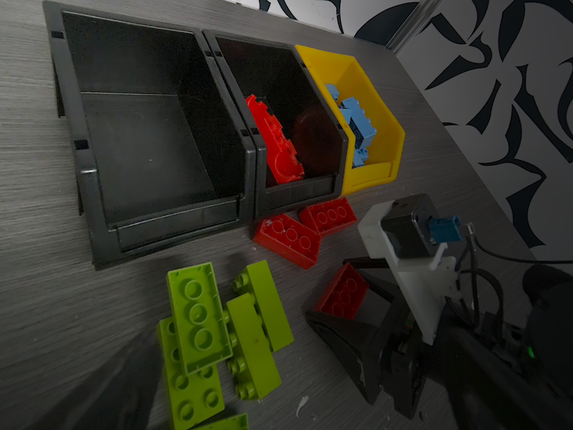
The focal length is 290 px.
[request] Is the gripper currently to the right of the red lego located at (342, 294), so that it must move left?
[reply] no
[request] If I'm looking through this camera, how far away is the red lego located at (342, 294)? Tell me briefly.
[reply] It's about 29.7 cm away.
